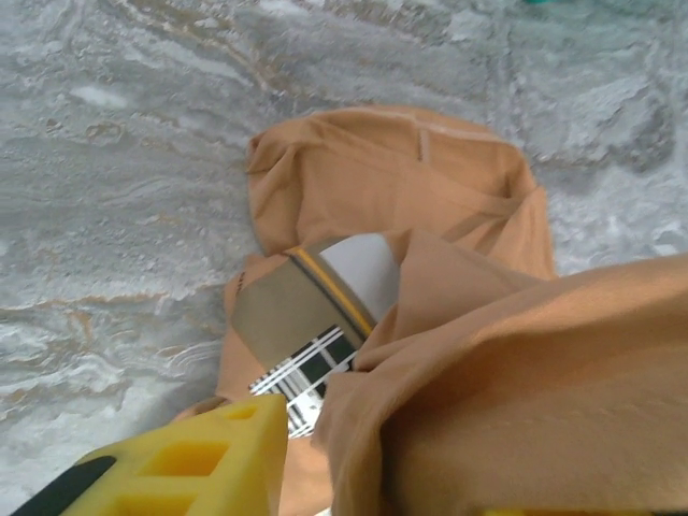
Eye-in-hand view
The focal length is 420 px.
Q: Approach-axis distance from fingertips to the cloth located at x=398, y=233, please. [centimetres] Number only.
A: 18.2
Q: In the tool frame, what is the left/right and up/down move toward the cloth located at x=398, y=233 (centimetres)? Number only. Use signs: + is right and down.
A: [2.8, 3.0]
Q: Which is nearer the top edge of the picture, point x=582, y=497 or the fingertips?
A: the fingertips
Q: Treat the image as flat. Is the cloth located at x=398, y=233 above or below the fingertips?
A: above
